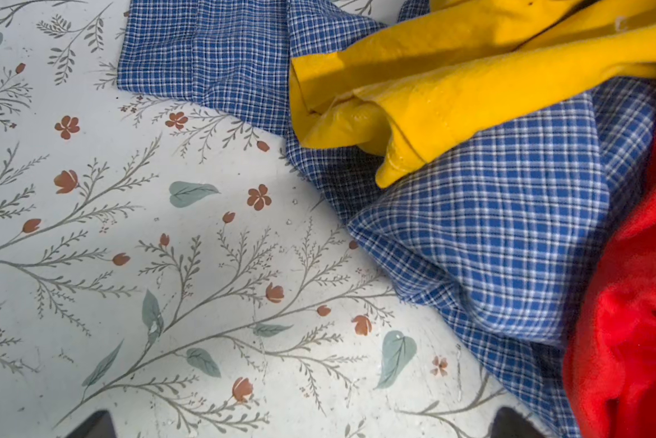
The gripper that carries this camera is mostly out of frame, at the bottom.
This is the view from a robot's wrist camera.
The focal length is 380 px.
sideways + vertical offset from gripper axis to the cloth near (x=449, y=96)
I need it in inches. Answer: Move the gripper 2.6 in right and 2.2 in up.
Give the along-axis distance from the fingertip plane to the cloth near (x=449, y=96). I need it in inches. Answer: It's 4.2 in.
